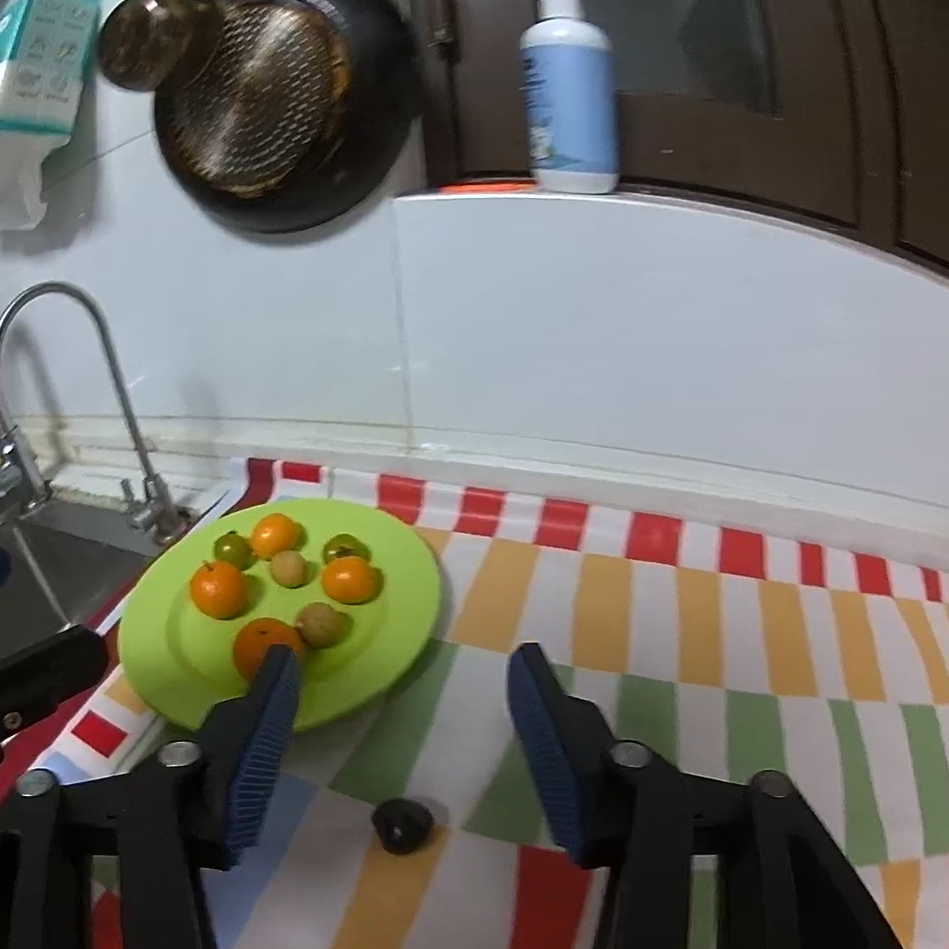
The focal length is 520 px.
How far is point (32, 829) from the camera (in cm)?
5.0
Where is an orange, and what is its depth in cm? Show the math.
Pixel: (217, 589)
Opposite edges: (218, 560), (218, 618)
Size in pixels = 618 - 560 = 58 px
Physical size ≈ 3.8 cm
Distance = focal length · physical size / size in pixels = 520 · 3.8 / 58 = 34.1 cm
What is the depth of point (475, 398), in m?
0.386
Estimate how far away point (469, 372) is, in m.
0.375
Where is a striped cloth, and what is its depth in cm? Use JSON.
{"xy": [741, 652], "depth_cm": 27.0}
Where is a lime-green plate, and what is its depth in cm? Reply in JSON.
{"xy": [175, 649], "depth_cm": 30.6}
